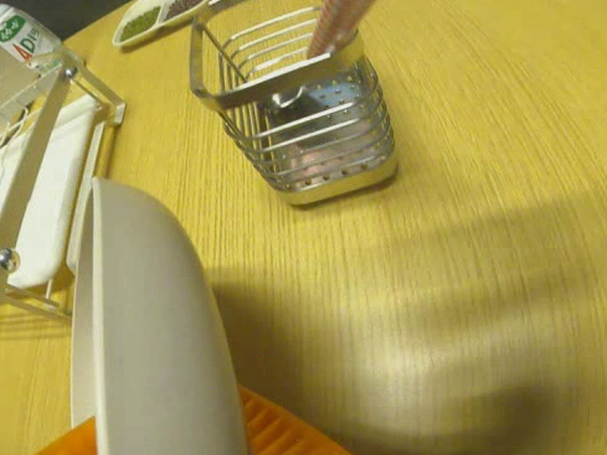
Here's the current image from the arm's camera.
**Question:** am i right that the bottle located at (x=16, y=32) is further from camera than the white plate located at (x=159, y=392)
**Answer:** Yes

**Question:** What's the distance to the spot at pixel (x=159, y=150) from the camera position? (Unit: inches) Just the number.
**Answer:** 12.2

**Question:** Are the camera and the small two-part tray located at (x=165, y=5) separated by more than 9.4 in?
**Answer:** Yes

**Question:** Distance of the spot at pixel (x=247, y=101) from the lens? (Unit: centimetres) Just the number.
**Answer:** 14.9

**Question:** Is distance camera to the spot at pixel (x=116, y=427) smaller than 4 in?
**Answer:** Yes

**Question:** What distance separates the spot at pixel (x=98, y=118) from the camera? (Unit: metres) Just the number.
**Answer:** 0.348

